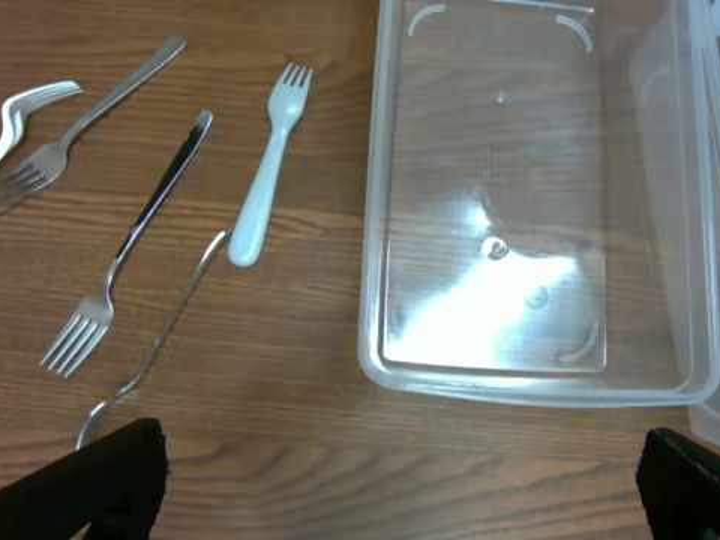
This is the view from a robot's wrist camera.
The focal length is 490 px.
[request] Compute the lateral displacement of the white plastic fork at pixel 288,96 from the center of the fingertips.
[reply] left 8.6 cm
[request] After going 10 cm forward, am I still short of the white plastic fork at pixel 288,96? (Y/N)
[reply] Y
